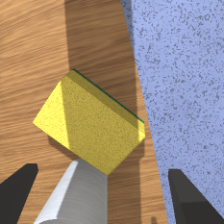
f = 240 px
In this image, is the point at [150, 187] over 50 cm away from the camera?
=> nope
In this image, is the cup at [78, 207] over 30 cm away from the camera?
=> nope
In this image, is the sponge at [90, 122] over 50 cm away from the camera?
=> nope
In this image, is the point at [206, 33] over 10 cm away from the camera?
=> yep
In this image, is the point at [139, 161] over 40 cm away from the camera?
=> nope
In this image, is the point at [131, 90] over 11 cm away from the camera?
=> yep
